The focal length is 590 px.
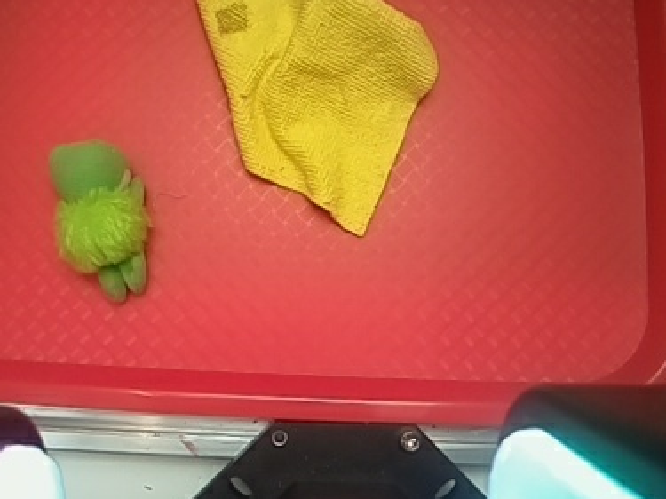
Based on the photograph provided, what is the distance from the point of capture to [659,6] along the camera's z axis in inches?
12.01

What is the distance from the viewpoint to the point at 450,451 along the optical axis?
28.9cm

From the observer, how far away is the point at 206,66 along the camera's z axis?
0.963ft

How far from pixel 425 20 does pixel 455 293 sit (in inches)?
5.55

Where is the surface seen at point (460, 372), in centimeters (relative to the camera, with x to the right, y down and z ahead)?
(6.2, 5.9, 29.3)

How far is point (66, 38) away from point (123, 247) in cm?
12.3

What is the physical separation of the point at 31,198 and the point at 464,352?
230 millimetres

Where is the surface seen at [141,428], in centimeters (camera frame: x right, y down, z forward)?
(-9.3, 8.8, 27.9)

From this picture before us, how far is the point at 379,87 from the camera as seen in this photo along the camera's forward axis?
28.9cm

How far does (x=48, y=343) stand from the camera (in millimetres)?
276

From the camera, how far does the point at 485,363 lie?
295mm

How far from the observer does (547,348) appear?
298mm

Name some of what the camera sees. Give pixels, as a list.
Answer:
- black angular mounting block (338,491)

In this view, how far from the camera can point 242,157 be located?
285 millimetres

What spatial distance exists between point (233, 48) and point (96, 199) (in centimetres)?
9.8
